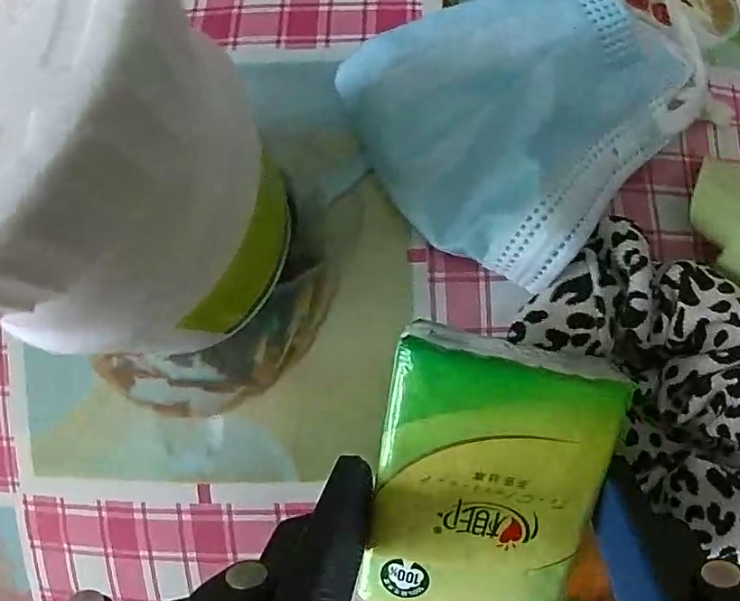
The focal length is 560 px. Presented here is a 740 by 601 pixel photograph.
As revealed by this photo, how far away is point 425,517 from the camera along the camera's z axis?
0.339 feet

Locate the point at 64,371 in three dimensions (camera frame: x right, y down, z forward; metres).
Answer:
(-0.086, 0.018, 0.137)

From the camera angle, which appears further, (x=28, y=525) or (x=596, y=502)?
(x=28, y=525)

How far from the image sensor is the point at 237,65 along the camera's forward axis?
0.479 ft

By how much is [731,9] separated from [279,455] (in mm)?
212

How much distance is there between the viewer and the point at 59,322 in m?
0.07

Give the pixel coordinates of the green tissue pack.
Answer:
(493,476)

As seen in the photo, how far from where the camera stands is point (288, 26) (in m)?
0.15

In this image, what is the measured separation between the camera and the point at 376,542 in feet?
0.35

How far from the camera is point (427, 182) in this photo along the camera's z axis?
12.9 cm

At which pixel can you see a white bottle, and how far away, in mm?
[37, 115], 41 mm

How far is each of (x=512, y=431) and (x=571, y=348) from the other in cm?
3.1

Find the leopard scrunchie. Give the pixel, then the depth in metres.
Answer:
[669,377], 0.116 metres

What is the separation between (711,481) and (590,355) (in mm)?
41

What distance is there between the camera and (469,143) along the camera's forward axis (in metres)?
0.12

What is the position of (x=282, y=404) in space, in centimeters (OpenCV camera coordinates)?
(-2.3, 2.6, 13.8)

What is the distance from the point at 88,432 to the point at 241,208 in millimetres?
91

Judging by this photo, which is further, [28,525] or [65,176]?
[28,525]

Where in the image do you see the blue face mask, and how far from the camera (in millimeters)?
[525,133], 122 millimeters

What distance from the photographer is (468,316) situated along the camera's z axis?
140 mm
